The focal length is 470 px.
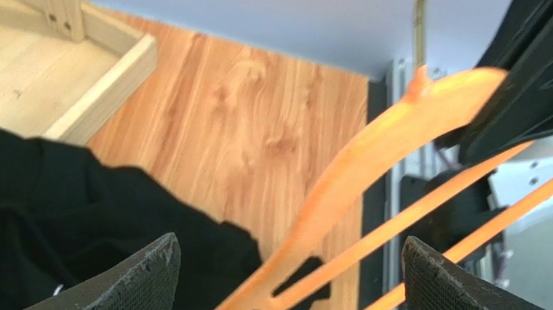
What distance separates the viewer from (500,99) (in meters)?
0.17

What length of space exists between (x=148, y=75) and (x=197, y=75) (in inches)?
2.55

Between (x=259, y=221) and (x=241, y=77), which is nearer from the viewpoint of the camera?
(x=259, y=221)

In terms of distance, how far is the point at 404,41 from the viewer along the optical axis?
0.71 metres

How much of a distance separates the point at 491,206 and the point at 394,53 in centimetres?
36.0

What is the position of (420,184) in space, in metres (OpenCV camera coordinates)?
(0.191, 0.040, 0.617)

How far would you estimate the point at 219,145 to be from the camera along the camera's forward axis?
23.57 inches

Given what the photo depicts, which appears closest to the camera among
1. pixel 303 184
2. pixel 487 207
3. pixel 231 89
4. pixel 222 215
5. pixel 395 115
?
pixel 395 115

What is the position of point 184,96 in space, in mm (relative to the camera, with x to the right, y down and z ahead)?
(-119, -76, 627)

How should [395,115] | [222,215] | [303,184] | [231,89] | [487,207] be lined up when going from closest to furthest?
[395,115] < [487,207] < [222,215] < [303,184] < [231,89]

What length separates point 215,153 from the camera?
590 millimetres

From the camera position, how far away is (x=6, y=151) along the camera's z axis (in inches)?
16.88

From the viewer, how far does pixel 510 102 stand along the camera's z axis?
0.541 feet

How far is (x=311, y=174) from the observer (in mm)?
604

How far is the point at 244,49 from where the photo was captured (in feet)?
2.28

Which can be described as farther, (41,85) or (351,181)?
(41,85)

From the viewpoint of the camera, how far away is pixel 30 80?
58.4 centimetres

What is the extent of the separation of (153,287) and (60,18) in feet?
1.90

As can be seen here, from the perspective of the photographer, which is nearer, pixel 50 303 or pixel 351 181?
pixel 50 303

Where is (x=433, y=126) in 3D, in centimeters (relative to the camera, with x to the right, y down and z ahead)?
(5.4, -1.0, 16.1)

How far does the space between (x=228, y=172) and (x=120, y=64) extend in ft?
0.58

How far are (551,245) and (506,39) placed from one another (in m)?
0.56

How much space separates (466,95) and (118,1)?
66.7cm
